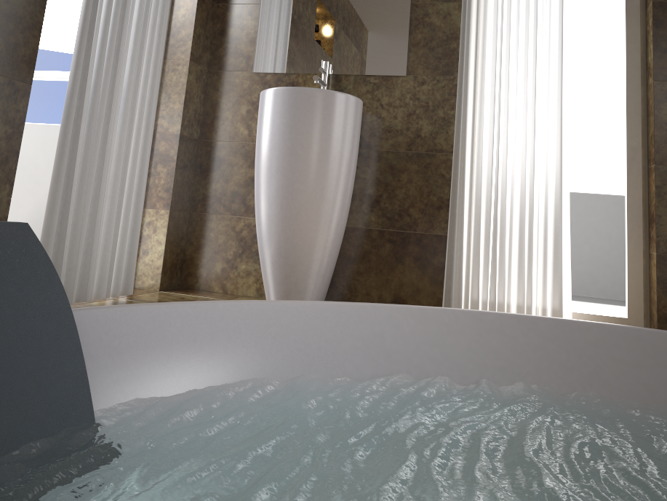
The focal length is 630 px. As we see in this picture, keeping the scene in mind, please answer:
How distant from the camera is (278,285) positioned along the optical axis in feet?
8.65

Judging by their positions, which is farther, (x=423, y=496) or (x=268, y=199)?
(x=268, y=199)

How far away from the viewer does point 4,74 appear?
1812 mm

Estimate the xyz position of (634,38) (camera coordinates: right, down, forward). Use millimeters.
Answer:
(1352, -929, 2689)

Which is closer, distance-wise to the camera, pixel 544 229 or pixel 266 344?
pixel 266 344

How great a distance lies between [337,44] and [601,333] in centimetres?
196

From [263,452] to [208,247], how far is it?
2306 mm

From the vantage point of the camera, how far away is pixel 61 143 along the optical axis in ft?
6.73

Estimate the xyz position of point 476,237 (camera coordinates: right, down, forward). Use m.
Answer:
(0.60, -0.06, 2.73)

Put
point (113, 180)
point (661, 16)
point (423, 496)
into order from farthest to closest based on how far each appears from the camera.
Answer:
point (661, 16) → point (113, 180) → point (423, 496)

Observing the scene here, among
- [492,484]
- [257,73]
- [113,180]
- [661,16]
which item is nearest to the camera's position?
[492,484]

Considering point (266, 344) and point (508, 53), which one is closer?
point (266, 344)

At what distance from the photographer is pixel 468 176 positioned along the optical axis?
2756mm

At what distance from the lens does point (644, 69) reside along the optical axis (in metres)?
2.70

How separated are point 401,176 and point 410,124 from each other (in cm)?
24

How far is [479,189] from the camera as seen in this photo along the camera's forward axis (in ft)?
8.94

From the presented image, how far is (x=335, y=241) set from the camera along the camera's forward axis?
2664 mm

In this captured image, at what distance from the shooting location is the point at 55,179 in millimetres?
2052

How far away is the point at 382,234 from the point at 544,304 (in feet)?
2.37

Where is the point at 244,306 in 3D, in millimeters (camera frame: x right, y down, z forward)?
(-169, 100, 1244)

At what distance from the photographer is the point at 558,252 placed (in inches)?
104

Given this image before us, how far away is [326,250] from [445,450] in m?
1.73

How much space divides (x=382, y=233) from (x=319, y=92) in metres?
0.73
